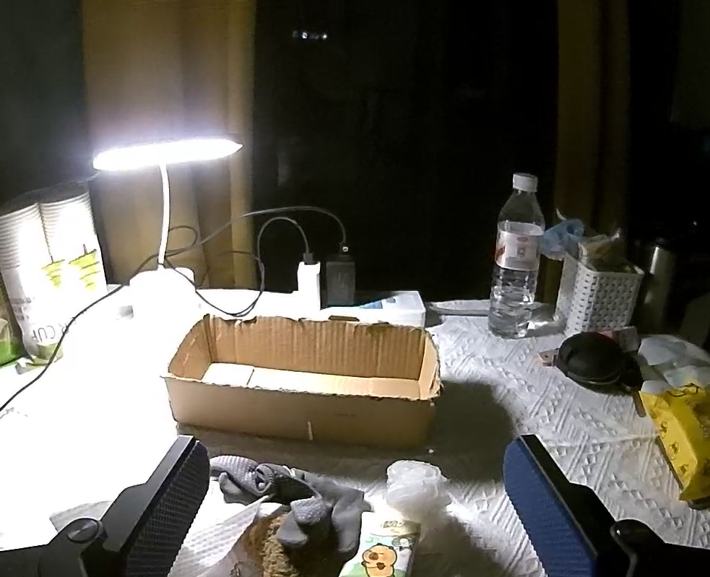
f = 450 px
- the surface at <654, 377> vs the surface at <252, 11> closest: The surface at <654, 377>
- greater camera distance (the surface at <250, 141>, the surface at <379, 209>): The surface at <379, 209>
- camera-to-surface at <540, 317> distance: 657 mm
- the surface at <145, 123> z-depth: 613 mm
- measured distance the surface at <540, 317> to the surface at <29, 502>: 710 mm
